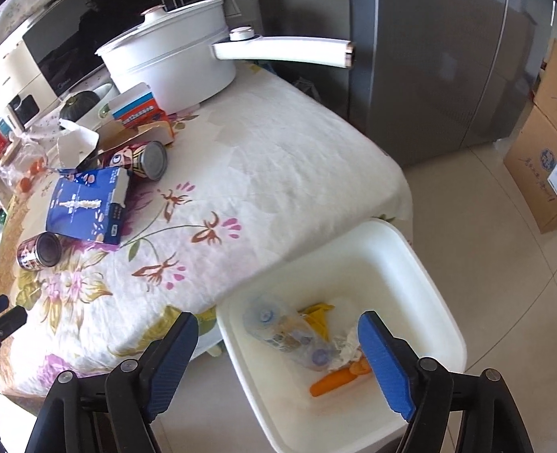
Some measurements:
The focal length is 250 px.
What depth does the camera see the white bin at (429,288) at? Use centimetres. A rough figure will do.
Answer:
22
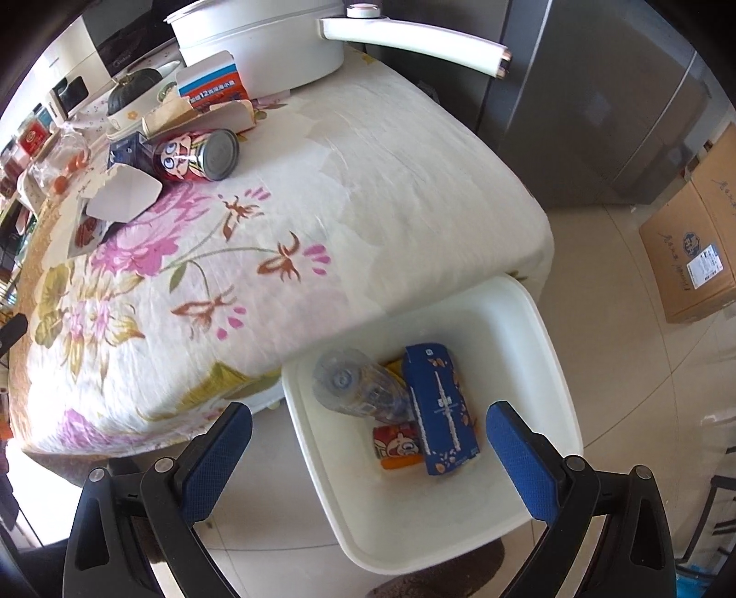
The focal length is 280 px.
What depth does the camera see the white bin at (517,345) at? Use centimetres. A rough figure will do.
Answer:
25
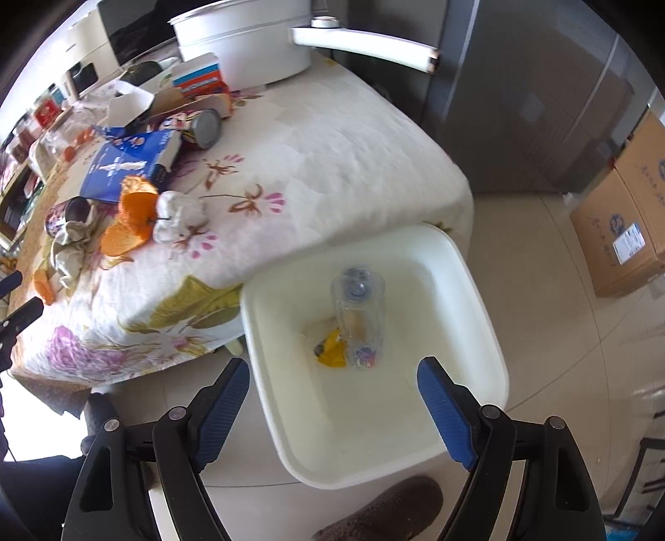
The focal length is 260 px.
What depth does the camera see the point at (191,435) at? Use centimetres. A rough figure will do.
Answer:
6
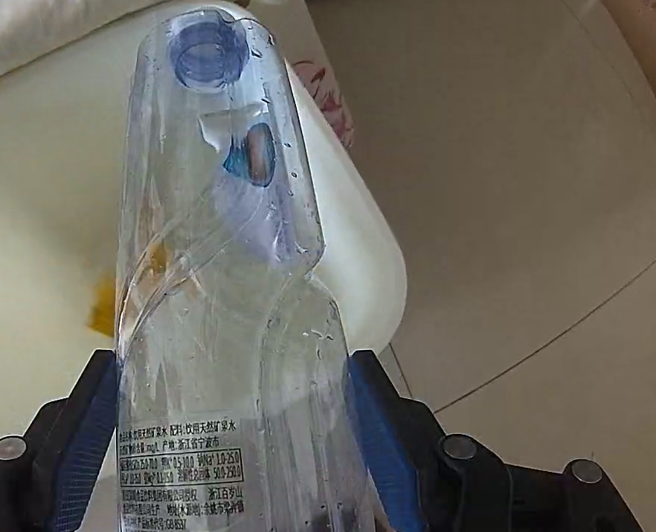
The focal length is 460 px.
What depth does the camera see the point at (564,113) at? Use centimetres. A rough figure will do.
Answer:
58
